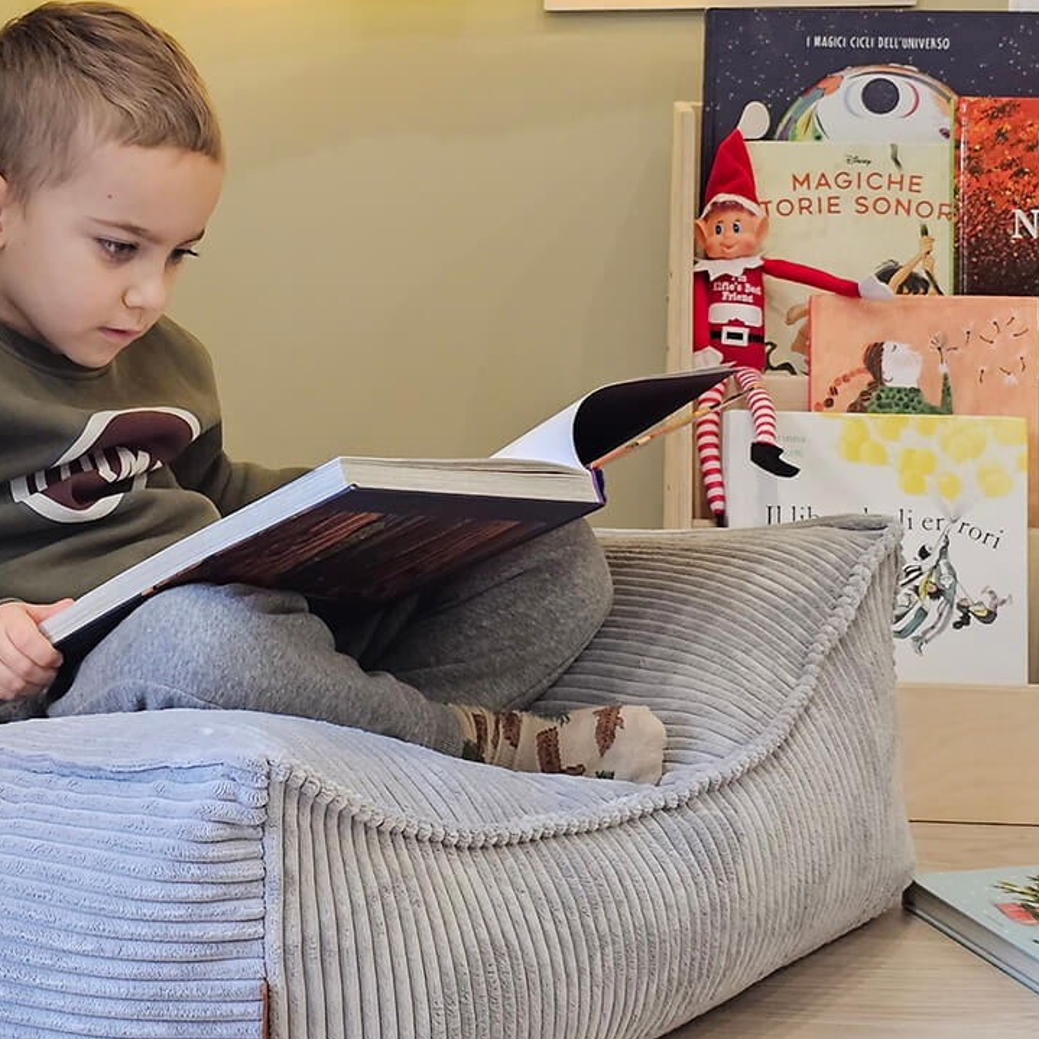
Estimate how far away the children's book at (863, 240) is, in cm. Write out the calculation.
Edges: (803, 142), (803, 376)
Physical size ≈ 21.3 cm
Size in the image = 376 - 142 = 234 px
Focal length ≈ 2270 px
Distance from the camera = focal length × physical size / size in the image = 2270 × 21.3 / 234 = 206.6 cm
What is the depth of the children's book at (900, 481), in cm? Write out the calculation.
Edges: (729, 525), (1029, 525)
Physical size ≈ 25.6 cm
Size in the image = 1029 - 729 = 300 px
Distance from the camera = focal length × physical size / size in the image = 2270 × 25.6 / 300 = 193.7 cm
